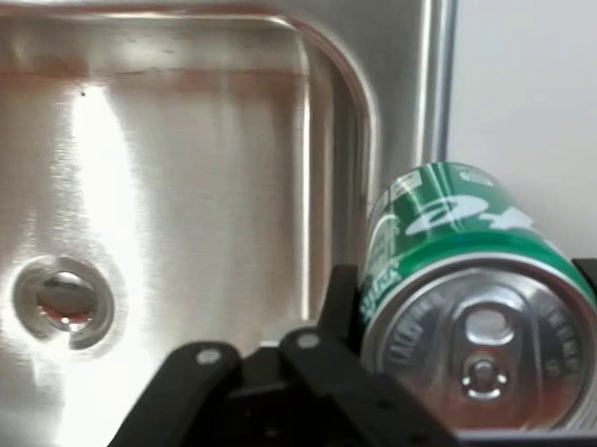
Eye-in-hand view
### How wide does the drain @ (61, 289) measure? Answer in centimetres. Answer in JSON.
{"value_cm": 6.4}

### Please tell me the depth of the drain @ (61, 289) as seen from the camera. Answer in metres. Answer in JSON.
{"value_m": 0.397}

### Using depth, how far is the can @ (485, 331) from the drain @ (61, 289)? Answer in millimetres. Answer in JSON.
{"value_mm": 335}

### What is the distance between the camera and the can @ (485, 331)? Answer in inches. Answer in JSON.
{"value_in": 5.5}

